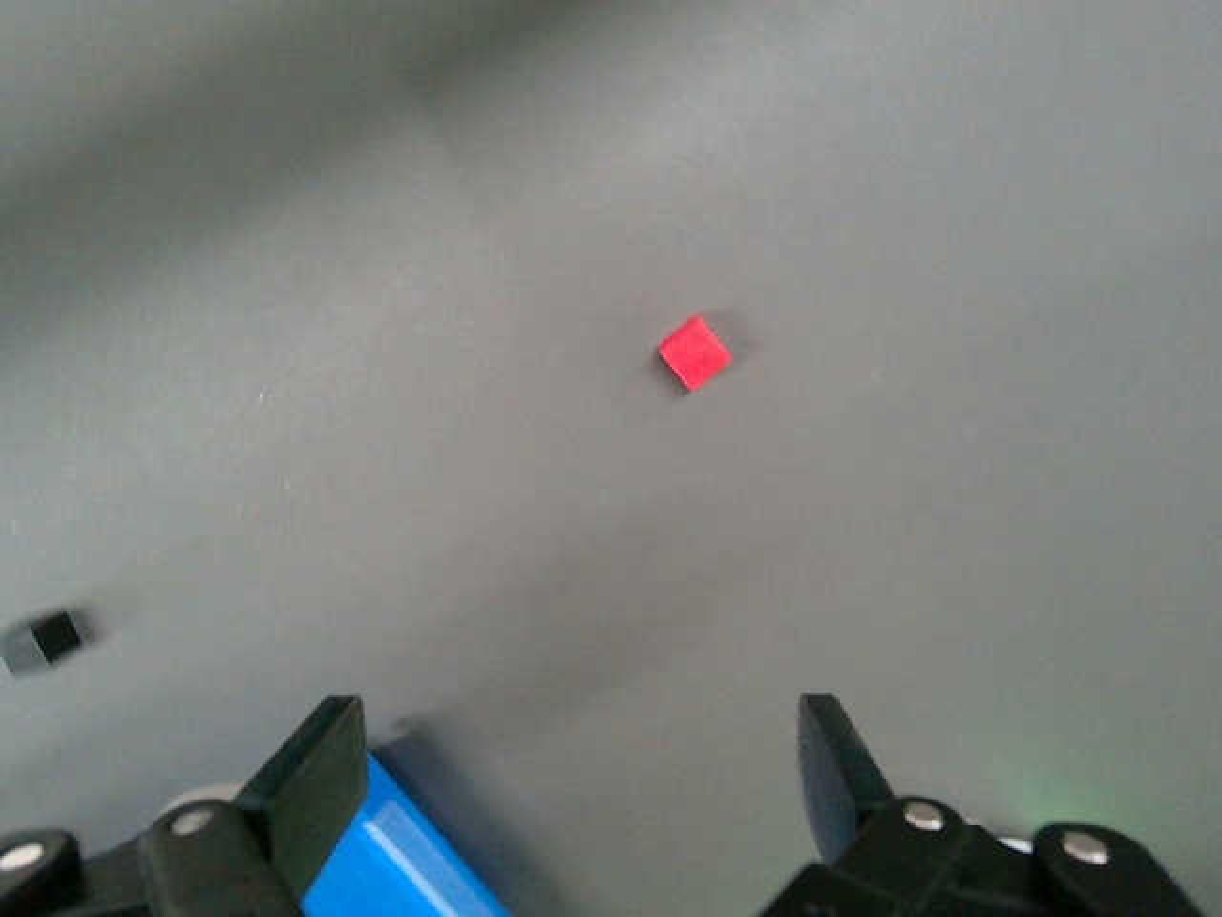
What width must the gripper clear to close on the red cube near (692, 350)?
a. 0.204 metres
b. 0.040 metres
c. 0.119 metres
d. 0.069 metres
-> b
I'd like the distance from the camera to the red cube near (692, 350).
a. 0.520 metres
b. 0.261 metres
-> a
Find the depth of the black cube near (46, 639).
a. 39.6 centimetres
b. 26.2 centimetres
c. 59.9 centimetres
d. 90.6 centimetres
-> c
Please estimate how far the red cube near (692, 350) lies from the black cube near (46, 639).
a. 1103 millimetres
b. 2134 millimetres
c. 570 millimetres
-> c
